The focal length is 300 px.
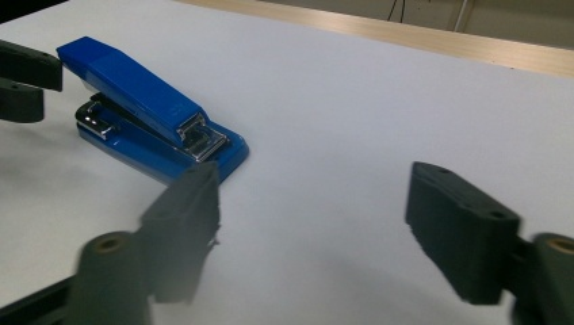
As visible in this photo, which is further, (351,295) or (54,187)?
(54,187)

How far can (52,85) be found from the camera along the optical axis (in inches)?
7.60

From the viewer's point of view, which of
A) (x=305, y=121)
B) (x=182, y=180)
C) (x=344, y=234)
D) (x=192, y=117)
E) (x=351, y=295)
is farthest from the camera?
(x=305, y=121)

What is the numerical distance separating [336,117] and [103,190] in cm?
15.9

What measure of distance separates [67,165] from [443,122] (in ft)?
0.839

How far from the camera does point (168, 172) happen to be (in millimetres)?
172

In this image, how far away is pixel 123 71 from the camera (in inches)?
6.88

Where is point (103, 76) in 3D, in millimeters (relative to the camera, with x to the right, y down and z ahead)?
(-107, -50, 171)

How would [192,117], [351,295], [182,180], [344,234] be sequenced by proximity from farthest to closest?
[192,117] → [344,234] → [351,295] → [182,180]

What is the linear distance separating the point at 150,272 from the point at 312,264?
8.6 cm

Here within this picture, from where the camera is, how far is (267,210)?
0.160 meters

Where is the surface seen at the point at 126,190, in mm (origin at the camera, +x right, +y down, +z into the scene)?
(-97, 17, 178)

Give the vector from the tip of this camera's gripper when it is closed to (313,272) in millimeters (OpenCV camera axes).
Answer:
(4, 44, 23)

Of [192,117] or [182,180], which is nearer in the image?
[182,180]

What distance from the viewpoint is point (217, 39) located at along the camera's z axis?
315 mm

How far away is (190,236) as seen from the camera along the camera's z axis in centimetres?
7.2

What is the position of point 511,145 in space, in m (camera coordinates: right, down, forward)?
(0.138, -0.010, 0.179)

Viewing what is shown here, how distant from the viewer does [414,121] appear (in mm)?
201

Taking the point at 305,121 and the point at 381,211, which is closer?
the point at 381,211

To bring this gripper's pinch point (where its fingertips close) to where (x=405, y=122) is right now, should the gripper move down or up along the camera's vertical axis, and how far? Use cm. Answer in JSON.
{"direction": "up", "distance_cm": 3.4}

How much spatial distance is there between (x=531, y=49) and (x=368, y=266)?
31.2cm

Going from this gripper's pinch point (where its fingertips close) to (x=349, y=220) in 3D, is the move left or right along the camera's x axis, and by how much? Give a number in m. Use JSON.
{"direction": "right", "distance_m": 0.024}

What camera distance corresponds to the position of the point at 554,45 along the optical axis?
1.081 metres

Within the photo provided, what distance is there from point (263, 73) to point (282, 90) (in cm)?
3.2

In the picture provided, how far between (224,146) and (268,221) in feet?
0.179

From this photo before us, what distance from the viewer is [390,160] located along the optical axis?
0.179m

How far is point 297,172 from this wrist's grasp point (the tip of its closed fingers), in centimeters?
6.5
